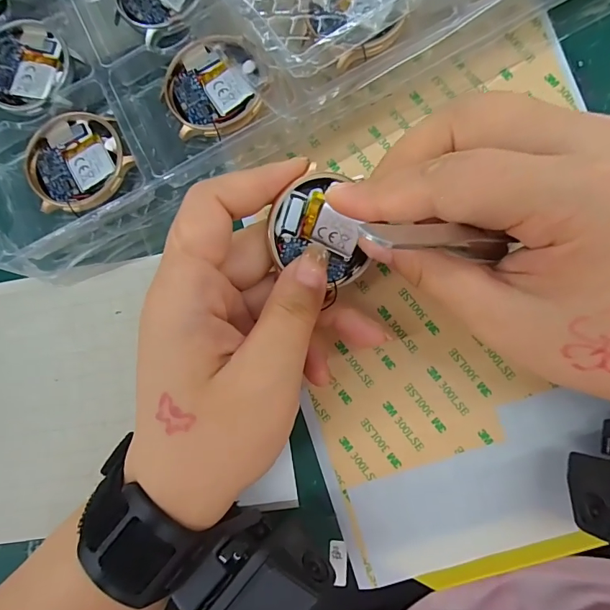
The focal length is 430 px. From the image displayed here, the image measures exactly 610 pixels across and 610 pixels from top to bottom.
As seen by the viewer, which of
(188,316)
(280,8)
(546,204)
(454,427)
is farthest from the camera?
(454,427)

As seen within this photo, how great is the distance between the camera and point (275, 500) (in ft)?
0.637

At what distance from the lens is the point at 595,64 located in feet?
0.686

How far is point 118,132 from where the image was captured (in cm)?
19.2

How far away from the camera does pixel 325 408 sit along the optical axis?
19.9 cm

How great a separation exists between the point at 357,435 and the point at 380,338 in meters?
0.053

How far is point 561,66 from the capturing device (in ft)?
0.687

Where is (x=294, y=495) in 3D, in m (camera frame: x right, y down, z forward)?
(-0.005, 0.089, 0.196)

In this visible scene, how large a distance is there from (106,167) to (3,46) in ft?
0.279

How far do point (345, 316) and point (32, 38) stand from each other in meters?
0.201

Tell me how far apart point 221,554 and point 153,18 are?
9.22 inches

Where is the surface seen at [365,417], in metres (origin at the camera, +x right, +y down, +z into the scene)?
(0.028, 0.053, 0.198)

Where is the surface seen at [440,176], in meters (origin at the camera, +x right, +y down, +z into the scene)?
(0.039, -0.037, 0.125)

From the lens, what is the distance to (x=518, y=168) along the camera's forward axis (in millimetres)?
116

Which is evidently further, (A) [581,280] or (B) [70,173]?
(B) [70,173]

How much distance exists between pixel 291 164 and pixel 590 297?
0.343ft

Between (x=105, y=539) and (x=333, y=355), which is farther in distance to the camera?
(x=333, y=355)

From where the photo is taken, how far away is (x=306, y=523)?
196mm

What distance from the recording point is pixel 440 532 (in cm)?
18.9

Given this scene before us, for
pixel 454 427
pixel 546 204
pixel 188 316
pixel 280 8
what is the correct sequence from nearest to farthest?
pixel 546 204, pixel 188 316, pixel 280 8, pixel 454 427

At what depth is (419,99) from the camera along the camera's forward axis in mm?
213

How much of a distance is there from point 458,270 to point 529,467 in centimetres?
11.1

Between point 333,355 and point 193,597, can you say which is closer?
point 193,597
